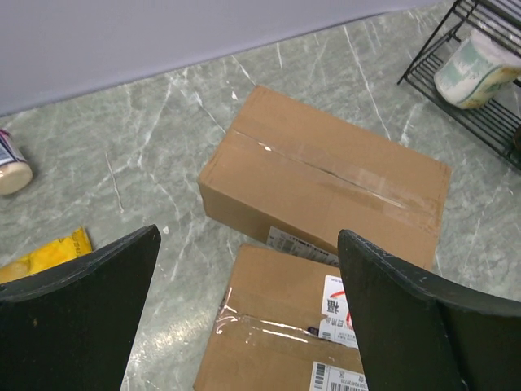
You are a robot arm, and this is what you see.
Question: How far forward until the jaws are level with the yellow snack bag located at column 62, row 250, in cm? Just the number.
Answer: 11.1

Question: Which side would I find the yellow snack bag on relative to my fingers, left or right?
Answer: left

